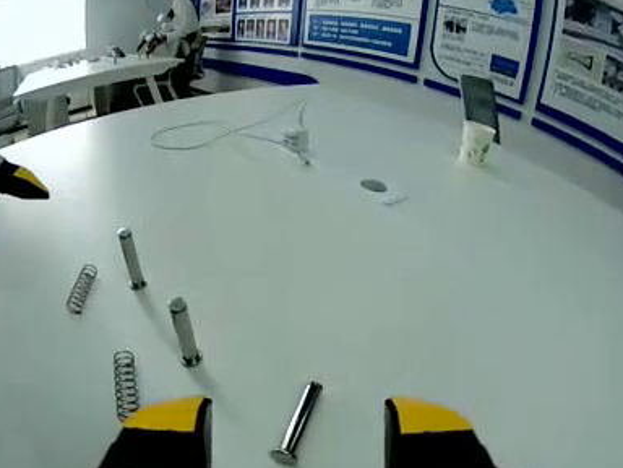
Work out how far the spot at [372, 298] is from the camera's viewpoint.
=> 296 mm
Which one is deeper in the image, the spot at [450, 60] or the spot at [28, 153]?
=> the spot at [450, 60]
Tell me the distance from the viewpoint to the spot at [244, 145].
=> 580 mm
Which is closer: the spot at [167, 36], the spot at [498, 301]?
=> the spot at [498, 301]
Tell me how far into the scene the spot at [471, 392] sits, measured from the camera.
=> 217 mm
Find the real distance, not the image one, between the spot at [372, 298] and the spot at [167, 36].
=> 2644 mm
